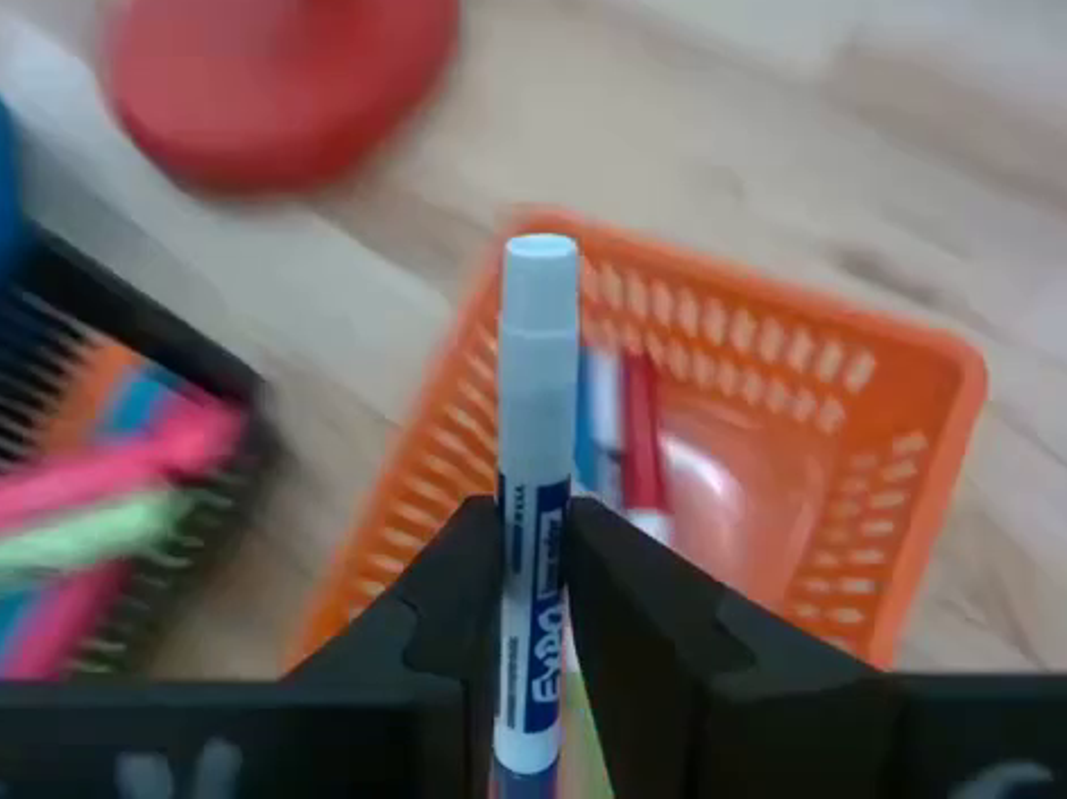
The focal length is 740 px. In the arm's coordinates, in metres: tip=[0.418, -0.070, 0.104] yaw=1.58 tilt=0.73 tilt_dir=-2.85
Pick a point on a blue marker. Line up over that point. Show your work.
Blue marker: at (540, 263)
Going straight down, the gripper lands at: (532, 519)
Error right in the picture ≈ 0.006 m
Error up in the picture ≈ 0.025 m
Picture right, in the arm's axes = (cos(yaw), sin(yaw)) = (cos(1.58), sin(1.58)) = (-0.009, 1.000)
Picture up, in the arm's axes = (-sin(yaw), cos(yaw)) = (-1.000, -0.009)
Move = error right * picture right + error up * picture up = 0.006 * (-0.009, 1.000) + 0.025 * (-1.000, -0.009) = (-0.025, 0.006) m
Goal = tip + move = (0.418, -0.070) + (-0.025, 0.006) = (0.393, -0.064) m
Length of the move = sqrt((-0.025)^2 + 0.006^2) = 0.026 m
Lined up to begin with (within 0.02 m)? 0.026 >= 0.02, so no
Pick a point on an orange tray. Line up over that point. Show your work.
Orange tray: at (857, 383)
Going straight down, the gripper lands at: (532, 519)
Error right in the picture ≈ 0.071 m
Error up in the picture ≈ 0.044 m
Picture right, in the arm's axes = (cos(yaw), sin(yaw)) = (cos(1.58), sin(1.58)) = (-0.009, 1.000)
Picture up, in the arm's axes = (-sin(yaw), cos(yaw)) = (-1.000, -0.009)
Move = error right * picture right + error up * picture up = 0.071 * (-0.009, 1.000) + 0.044 * (-1.000, -0.009) = (-0.045, 0.071) m
Goal = tip + move = (0.418, -0.070) + (-0.045, 0.071) = (0.373, 0.001) m
Length of the move = sqrt((-0.045)^2 + 0.071^2) = 0.084 m
Lined up to begin with (within 0.02 m)? 0.084 >= 0.02, so no
